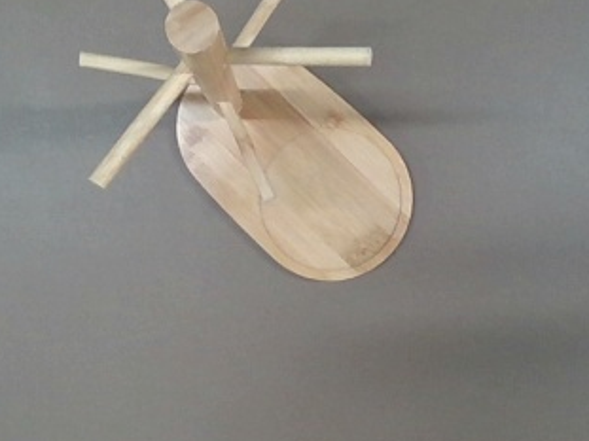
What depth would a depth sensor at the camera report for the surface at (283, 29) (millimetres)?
617 mm

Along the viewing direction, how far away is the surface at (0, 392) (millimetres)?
619 mm

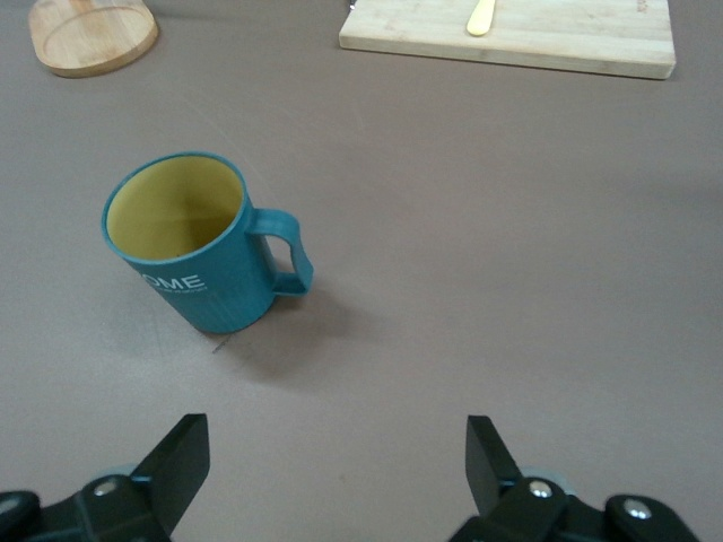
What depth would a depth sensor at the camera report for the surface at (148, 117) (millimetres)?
440 mm

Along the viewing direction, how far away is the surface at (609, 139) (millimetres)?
379 mm

